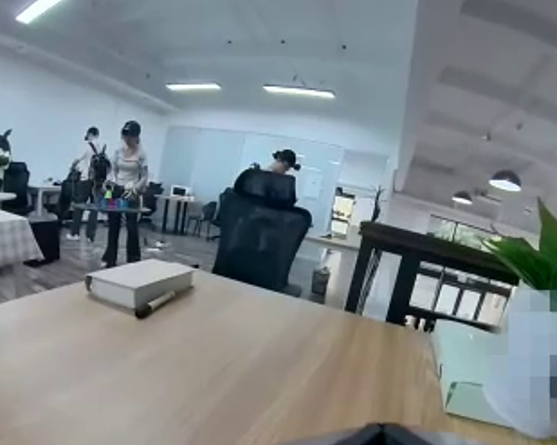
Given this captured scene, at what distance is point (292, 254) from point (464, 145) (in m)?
5.13

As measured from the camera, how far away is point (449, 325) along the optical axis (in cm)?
53.4

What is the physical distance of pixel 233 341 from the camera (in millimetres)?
481

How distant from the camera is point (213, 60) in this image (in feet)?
17.89

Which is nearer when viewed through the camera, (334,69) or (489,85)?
(489,85)

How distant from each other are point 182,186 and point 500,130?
6452 mm

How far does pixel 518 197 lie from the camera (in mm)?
4906

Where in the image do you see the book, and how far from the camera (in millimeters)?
[141, 285], 568 millimeters

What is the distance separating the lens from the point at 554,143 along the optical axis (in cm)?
314.4

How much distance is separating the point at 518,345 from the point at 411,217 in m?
7.34

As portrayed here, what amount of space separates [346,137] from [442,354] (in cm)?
541.1

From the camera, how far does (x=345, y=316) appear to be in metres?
0.68

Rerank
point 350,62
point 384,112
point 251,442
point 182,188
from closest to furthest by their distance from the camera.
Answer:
1. point 251,442
2. point 350,62
3. point 384,112
4. point 182,188

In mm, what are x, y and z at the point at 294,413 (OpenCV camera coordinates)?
(7, 242, 300)

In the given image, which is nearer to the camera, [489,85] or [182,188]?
[489,85]

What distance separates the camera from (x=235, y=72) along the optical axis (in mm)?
5605

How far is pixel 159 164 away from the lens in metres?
6.64

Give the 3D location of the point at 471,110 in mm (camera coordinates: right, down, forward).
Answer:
(3031, -2090, 3817)
